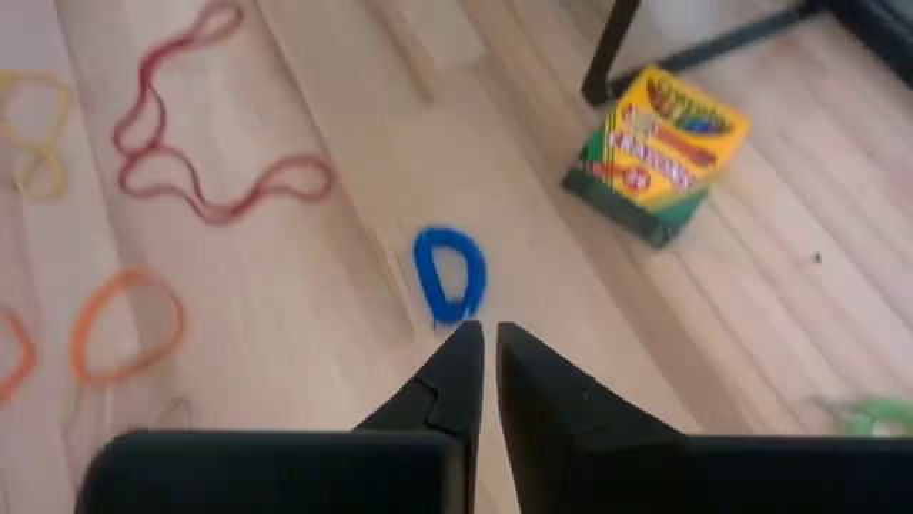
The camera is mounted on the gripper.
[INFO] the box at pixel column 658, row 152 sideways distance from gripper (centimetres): right by 11
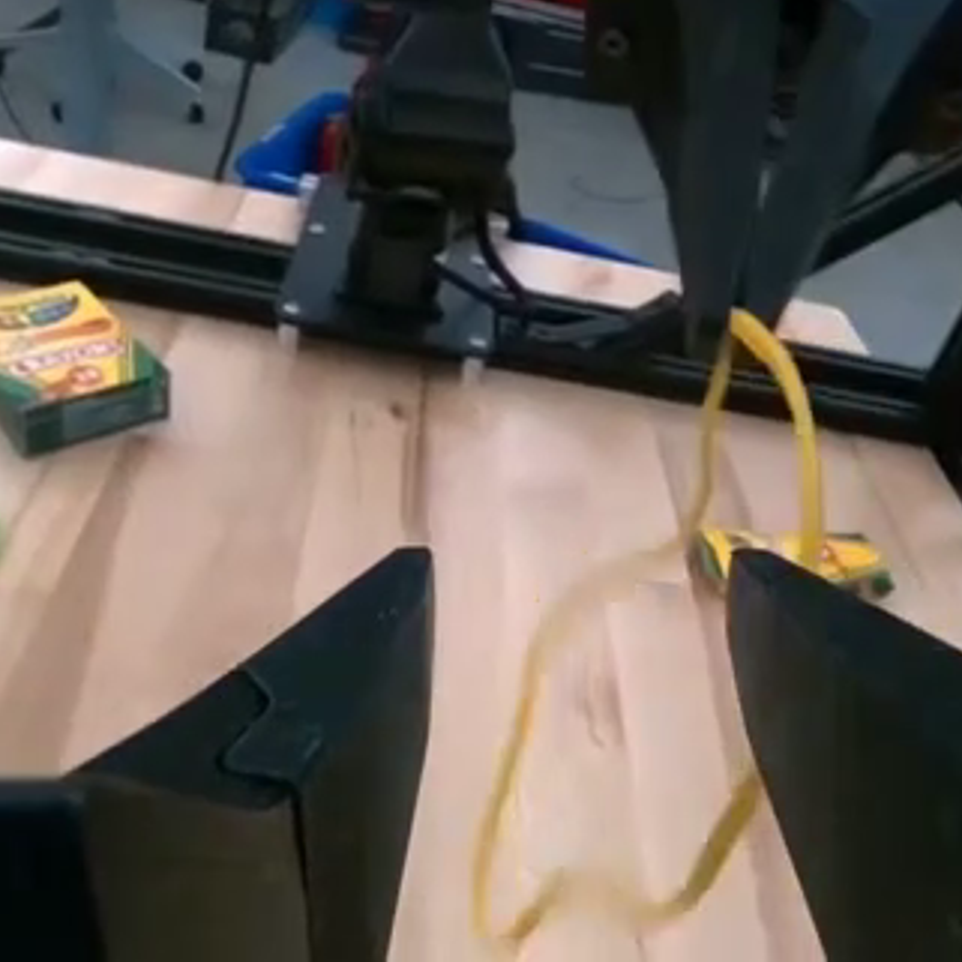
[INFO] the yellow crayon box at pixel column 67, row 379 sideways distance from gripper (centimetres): left by 21
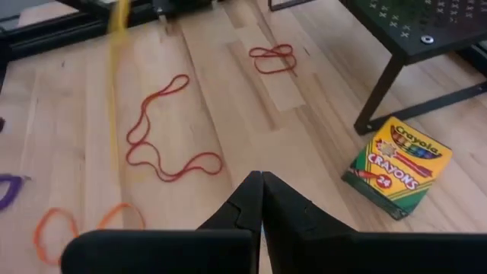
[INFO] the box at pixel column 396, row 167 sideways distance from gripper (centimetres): right by 16
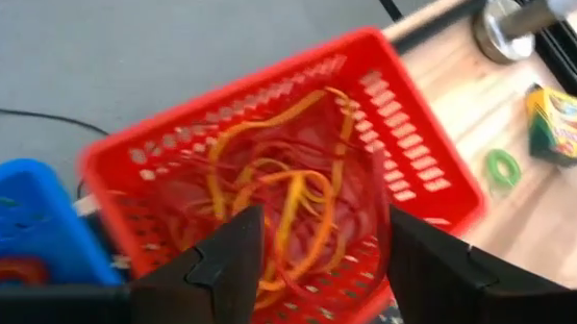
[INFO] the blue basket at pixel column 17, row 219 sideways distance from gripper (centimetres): left by 12
